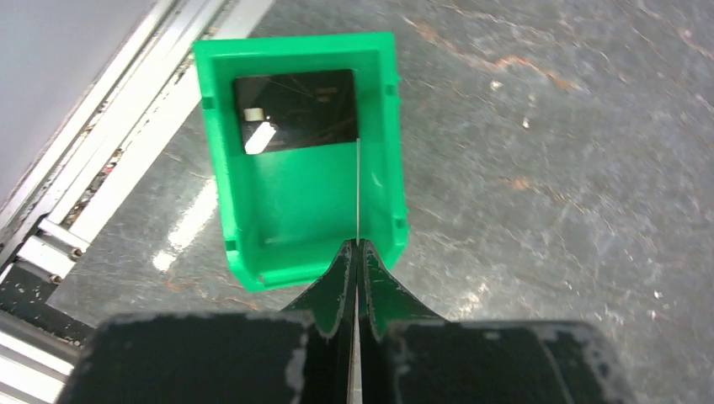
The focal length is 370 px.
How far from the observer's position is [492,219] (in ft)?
1.15

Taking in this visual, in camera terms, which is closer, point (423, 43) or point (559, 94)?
point (423, 43)

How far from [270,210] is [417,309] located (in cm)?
24.3

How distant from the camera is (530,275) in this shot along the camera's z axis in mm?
374

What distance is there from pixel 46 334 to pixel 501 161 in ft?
1.39

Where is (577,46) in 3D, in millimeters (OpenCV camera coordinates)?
(196, -144, 331)

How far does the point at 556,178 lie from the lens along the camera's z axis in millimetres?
356

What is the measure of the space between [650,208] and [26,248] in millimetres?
588

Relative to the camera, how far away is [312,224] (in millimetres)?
317

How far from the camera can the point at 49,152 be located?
0.942 ft

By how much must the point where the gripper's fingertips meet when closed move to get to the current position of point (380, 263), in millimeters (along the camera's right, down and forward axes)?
(8, 1, -32)

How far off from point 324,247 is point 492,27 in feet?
0.78

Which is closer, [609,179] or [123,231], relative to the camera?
[123,231]

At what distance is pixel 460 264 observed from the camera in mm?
355

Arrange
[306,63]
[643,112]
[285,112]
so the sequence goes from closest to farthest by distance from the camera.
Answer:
1. [306,63]
2. [285,112]
3. [643,112]

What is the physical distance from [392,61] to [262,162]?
13.4 cm

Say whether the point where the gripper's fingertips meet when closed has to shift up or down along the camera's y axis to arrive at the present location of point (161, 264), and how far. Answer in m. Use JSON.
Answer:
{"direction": "down", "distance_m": 0.033}

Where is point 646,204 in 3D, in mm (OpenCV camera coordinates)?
(300, 0, 383)

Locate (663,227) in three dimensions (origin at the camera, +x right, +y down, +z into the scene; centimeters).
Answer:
(32.7, 2.6, 39.3)

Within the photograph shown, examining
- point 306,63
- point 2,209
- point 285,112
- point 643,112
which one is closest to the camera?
point 306,63

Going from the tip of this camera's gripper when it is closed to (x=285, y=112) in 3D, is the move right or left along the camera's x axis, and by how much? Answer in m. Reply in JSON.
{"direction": "left", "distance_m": 0.054}

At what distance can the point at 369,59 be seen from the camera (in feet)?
0.79

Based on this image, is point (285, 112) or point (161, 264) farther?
point (161, 264)

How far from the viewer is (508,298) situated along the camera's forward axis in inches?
14.73

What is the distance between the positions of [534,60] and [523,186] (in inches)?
4.54

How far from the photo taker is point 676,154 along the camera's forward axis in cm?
37.6

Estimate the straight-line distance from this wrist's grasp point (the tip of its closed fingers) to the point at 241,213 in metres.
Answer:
0.13
